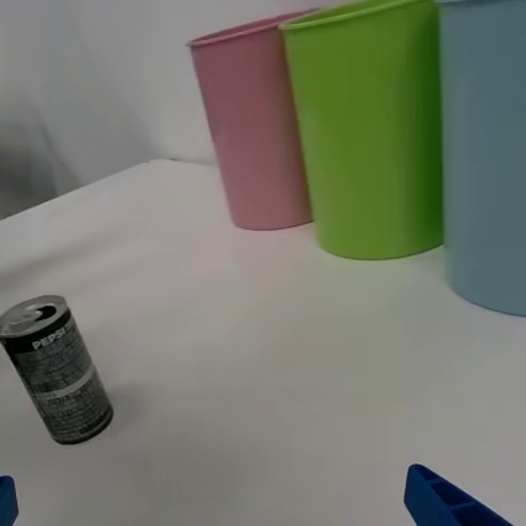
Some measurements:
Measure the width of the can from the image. ~49 mm.
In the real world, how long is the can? ~112 mm.
